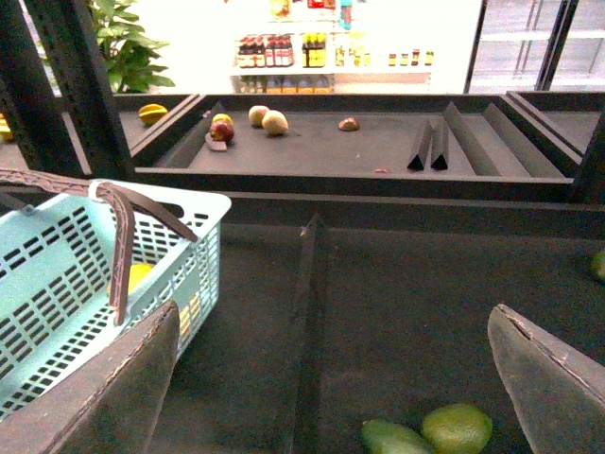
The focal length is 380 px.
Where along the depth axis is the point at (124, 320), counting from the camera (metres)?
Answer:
0.343 m.
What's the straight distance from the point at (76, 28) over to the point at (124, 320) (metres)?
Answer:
0.694 m.
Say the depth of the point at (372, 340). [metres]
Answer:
0.580 m.
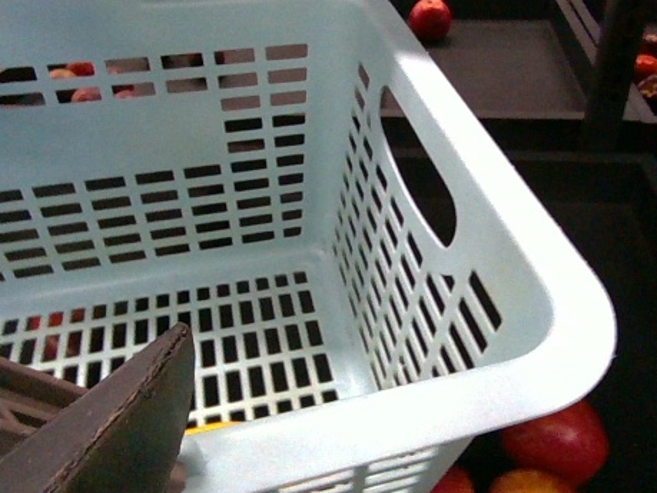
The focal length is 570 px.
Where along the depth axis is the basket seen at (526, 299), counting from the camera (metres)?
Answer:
0.178 m.
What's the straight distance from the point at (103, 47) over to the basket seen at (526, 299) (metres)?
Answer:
0.268 m.
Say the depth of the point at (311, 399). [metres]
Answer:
0.368 m.
